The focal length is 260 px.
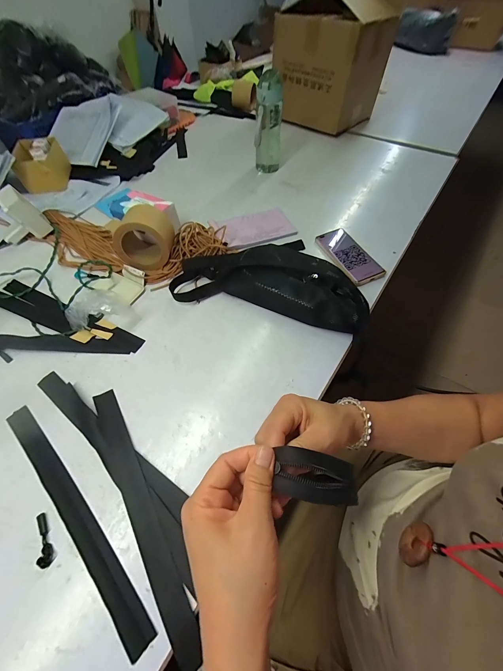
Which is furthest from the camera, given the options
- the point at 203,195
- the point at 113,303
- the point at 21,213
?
the point at 203,195

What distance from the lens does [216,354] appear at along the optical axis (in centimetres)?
46.9

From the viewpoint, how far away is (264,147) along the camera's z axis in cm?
77.5

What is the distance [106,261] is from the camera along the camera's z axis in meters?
0.571

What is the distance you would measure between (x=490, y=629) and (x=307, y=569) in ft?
0.878

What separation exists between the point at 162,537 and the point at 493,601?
1.028 ft

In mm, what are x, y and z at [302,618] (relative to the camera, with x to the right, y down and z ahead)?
(68, 379, 353)

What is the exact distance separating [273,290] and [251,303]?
0.059 meters

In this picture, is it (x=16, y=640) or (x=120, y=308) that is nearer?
(x=16, y=640)

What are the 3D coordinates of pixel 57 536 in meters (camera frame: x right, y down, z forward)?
(-0.238, 0.247, 0.324)

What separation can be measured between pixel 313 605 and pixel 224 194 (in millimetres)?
912

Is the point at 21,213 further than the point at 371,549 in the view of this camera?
Yes

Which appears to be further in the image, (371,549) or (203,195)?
(203,195)

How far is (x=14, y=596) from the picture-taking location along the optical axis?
0.974 feet

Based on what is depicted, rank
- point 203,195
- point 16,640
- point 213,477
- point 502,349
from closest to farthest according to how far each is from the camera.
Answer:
point 213,477 < point 16,640 < point 203,195 < point 502,349

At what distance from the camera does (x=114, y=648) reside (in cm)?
27.3

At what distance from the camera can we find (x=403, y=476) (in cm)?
35.7

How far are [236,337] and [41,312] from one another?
381 mm

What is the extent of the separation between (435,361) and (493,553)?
1989 millimetres

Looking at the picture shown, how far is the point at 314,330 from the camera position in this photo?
48.3cm

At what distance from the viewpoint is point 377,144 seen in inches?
34.90

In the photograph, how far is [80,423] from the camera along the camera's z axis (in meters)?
0.398

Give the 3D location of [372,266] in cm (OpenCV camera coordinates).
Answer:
(25.6, -14.6, 55.7)
